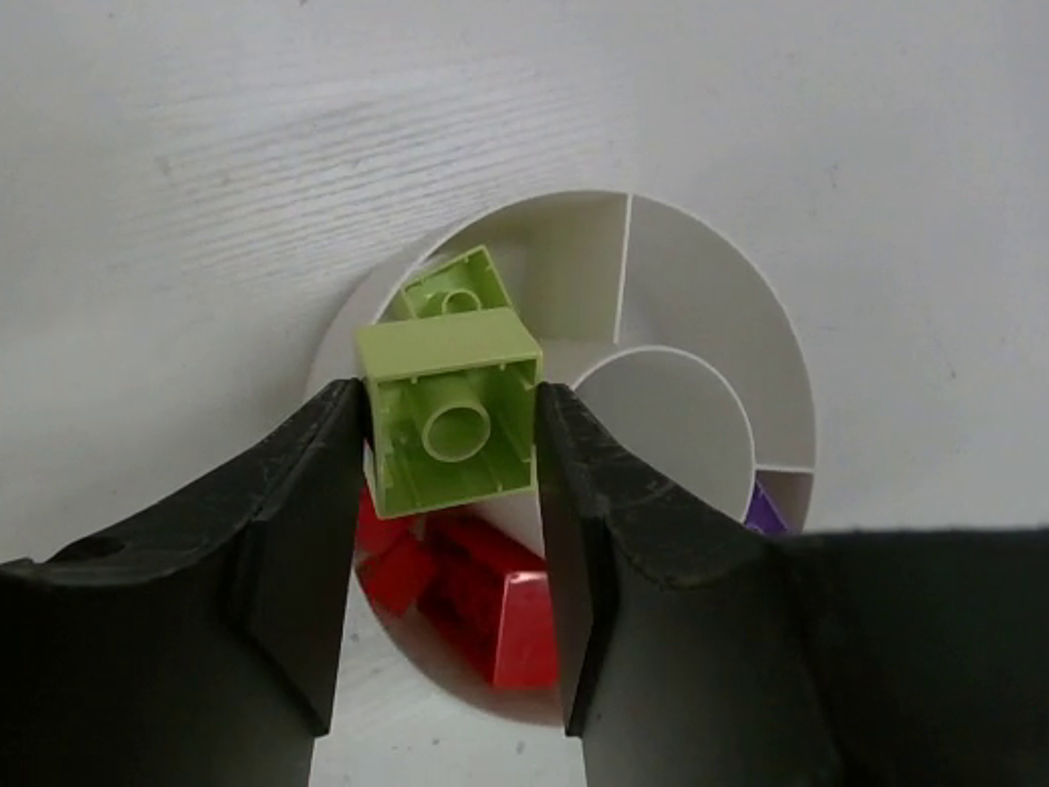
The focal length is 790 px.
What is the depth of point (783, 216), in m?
0.354
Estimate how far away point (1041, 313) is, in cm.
41.0
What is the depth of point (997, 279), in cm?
40.0
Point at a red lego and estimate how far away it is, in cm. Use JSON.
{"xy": [487, 600], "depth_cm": 21.8}
